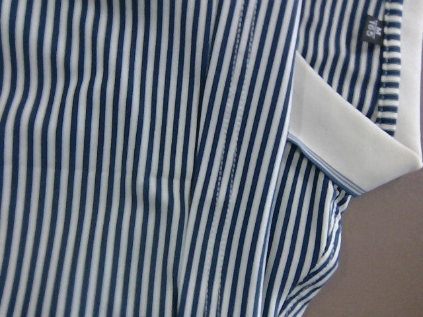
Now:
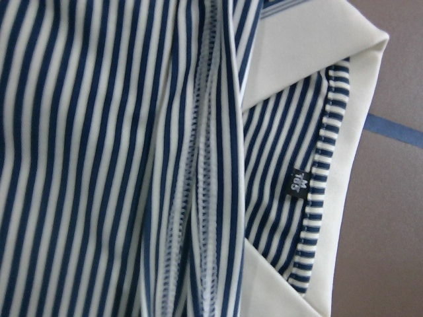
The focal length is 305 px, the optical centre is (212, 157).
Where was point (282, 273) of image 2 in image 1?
[369, 118]
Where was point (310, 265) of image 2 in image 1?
[395, 107]
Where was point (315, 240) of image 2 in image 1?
[397, 83]
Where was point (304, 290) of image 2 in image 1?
[392, 132]
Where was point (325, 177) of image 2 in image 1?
[399, 23]
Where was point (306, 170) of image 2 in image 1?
[379, 18]
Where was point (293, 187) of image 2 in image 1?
[368, 34]
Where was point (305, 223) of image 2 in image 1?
[384, 68]
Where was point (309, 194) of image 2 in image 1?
[385, 40]
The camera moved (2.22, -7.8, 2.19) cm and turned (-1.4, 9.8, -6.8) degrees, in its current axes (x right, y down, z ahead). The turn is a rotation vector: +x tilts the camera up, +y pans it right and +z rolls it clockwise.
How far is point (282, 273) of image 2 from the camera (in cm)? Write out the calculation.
In image 1: (369, 118)
Lens distortion: small
Without the rotation = (369, 118) rotated by (1.4, -9.8, 6.8) degrees = (312, 128)
Disparity in y = 128 - 273 = -145 px
Pixels from centre = 128 - 157 = -29 px
Depth = (focal length × move down - pixels from centre × move ahead) / disparity = (305 × (-7.8) - (-29) × 2.19) / (-145) = (-2379 - (-63.51)) / (-145) = -2315.49 / (-145) = 16.0 cm
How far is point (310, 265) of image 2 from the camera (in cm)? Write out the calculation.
In image 1: (395, 107)
Lens distortion: small
Without the rotation = (395, 107) rotated by (1.4, -9.8, 6.8) degrees = (335, 121)
Disparity in y = 121 - 265 = -144 px
Pixels from centre = 121 - 157 = -36 px
Depth = (focal length × move down - pixels from centre × move ahead) / disparity = (305 × (-7.8) - (-36) × 2.19) / (-144) = (-2379 - (-78.84)) / (-144) = -2300.16 / (-144) = 16.0 cm
